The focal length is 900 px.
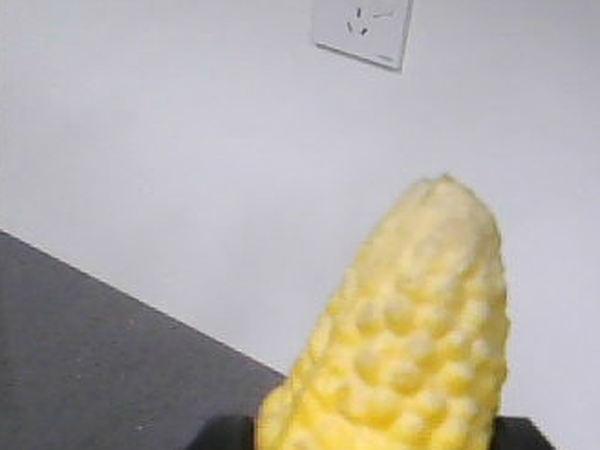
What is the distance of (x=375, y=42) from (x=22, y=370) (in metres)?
0.481

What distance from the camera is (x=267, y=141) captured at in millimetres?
864

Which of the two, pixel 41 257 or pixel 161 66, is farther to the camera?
pixel 41 257

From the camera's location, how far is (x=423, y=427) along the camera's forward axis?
9.9cm

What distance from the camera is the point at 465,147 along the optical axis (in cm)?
74.5

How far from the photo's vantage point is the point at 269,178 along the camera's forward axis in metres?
0.879

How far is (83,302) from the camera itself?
1.043 metres

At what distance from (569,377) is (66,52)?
0.608 metres

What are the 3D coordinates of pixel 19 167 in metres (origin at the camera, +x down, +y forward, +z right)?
(-0.066, 1.094, -0.325)

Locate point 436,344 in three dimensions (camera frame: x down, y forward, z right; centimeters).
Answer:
(1.4, 10.2, 1.6)

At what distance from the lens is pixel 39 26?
99.1 centimetres

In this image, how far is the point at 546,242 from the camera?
73.1 cm

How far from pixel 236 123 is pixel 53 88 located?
248 millimetres

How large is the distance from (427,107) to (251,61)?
0.599 ft

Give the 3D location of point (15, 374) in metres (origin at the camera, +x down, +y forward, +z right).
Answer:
(0.149, 0.922, -0.280)

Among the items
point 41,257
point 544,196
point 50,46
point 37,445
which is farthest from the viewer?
point 41,257

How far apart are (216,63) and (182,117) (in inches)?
3.05

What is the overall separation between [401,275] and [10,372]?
2.890ft

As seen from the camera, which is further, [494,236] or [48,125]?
[48,125]

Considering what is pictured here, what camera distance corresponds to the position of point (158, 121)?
939mm

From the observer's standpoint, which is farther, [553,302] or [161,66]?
[161,66]

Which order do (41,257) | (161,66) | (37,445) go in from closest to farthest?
1. (37,445)
2. (161,66)
3. (41,257)

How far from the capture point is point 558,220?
2.359 feet
